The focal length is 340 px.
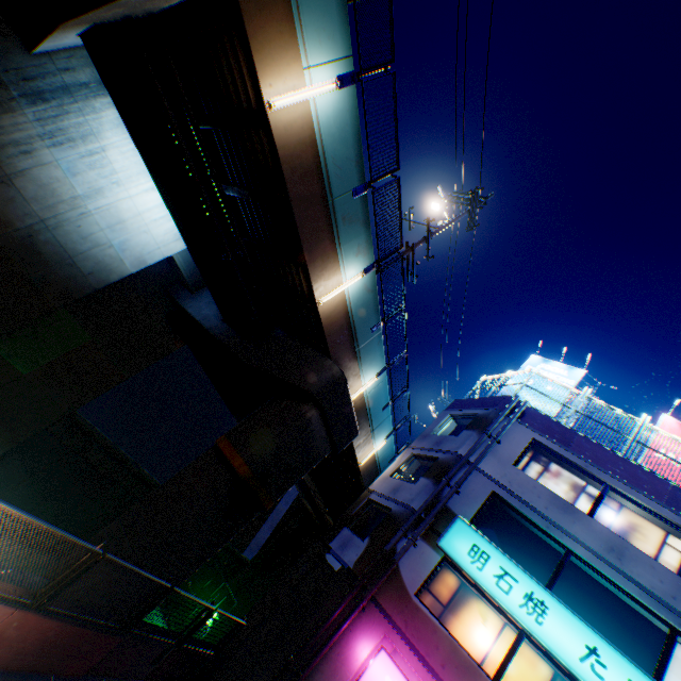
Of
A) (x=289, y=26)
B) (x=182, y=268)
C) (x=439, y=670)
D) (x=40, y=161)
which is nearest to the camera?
(x=289, y=26)

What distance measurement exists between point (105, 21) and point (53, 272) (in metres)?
9.20

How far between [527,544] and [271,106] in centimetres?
1518

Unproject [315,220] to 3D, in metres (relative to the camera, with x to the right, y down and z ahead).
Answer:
(-0.67, -3.19, 9.07)

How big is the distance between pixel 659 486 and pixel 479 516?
6.26m

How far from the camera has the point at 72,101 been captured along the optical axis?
11305mm

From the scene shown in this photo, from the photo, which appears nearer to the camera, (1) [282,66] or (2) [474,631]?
(1) [282,66]

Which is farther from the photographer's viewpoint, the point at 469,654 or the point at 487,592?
the point at 487,592

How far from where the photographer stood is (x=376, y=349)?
44.9ft

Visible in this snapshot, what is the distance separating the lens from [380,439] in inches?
695

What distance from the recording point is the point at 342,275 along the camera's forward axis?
10.6m

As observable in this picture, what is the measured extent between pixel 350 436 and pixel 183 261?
1106cm

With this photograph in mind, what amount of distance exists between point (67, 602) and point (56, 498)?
17.3m

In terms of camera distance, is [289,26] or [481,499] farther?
[481,499]

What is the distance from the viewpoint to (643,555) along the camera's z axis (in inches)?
421

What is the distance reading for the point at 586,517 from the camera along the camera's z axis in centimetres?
1168

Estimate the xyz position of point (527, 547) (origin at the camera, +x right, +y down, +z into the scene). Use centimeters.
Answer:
(652, 722, 1188)

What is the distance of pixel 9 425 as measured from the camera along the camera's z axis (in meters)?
15.9

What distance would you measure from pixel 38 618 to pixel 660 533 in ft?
56.1

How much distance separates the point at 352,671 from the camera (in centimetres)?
984

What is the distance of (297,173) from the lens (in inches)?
320

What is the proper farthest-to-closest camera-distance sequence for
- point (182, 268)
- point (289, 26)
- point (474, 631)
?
point (182, 268) → point (474, 631) → point (289, 26)

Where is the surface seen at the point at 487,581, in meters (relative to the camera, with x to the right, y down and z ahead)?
(4.66, 7.63, 10.77)
